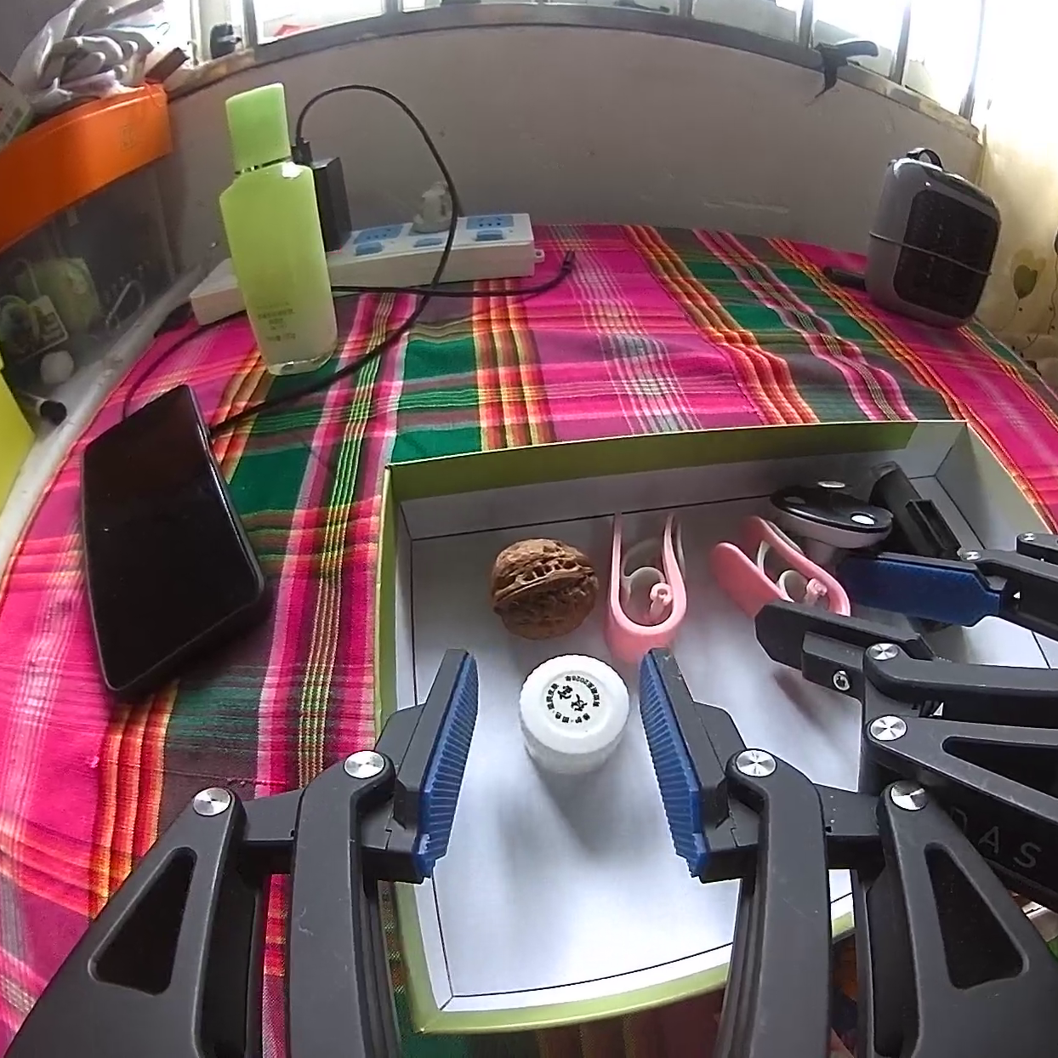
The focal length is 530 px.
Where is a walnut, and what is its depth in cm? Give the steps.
Pixel: (545, 587)
Edges: (490, 588), (599, 588)
Span in pixels = 599 - 490 = 109 px
True span: about 3.0 cm
Depth = focal length * true span / span in pixels = 530 * 3.0 / 109 = 14.6 cm
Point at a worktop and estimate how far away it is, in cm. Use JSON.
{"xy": [643, 344], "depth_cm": 25.9}
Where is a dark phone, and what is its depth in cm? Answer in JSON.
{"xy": [167, 540], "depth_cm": 16.1}
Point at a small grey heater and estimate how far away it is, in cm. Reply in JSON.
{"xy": [932, 242], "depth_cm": 27.9}
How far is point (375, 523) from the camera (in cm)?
17.8
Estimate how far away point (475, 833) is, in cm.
11.6
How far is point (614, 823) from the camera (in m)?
0.119
